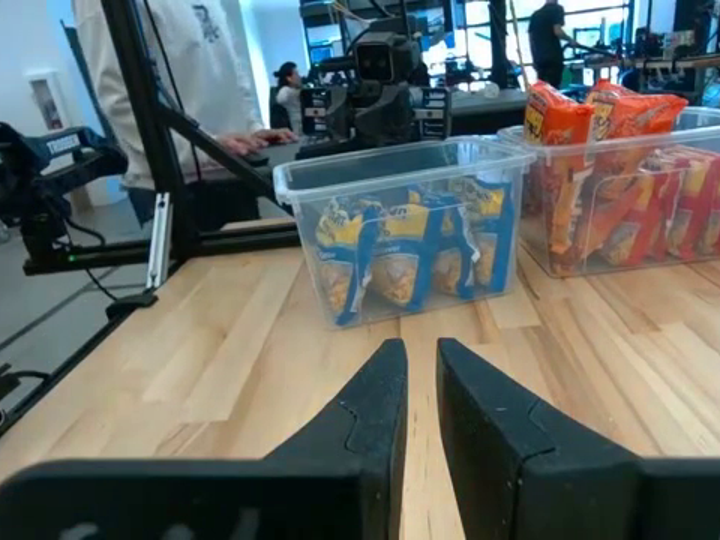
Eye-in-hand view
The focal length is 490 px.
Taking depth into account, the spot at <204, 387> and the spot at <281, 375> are 7cm apart.
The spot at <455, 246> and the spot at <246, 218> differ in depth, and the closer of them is the spot at <455, 246>.
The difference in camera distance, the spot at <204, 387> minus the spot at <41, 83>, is -338cm.
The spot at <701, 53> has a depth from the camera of 395cm.
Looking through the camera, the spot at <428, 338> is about 46cm away.
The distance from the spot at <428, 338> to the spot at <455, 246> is 10cm.
